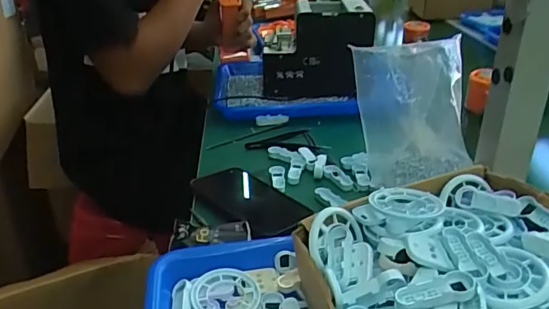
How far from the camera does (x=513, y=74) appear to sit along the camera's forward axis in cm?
42.8

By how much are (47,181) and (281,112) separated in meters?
0.817

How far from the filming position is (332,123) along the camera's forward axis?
0.703 metres

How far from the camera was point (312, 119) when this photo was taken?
28.11 inches

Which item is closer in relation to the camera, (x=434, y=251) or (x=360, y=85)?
(x=434, y=251)

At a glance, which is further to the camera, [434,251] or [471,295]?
[434,251]

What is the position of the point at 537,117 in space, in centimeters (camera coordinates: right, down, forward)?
(24.0, -3.4, 45.0)

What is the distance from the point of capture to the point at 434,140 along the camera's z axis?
0.538 metres

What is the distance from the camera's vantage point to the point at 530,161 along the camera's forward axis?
0.472 meters

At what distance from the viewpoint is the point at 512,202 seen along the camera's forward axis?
39.6cm

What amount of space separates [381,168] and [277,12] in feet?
2.460

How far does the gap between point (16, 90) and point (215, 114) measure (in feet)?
3.198

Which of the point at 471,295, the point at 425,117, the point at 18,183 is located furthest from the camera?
the point at 18,183

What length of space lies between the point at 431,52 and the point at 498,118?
8.9cm

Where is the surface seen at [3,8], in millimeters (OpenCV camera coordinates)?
(-715, -385, 1299)

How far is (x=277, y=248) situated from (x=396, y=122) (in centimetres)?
20.3

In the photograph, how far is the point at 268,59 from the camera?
0.788 m

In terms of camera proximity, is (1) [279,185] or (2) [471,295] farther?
(1) [279,185]

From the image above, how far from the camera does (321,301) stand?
330 mm

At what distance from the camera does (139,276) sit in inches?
30.18

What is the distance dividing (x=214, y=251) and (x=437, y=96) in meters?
0.275

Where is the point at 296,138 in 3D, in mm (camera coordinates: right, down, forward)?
(31, -22, 684)

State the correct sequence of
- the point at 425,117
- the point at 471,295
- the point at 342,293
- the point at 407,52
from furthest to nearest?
the point at 425,117 → the point at 407,52 → the point at 342,293 → the point at 471,295
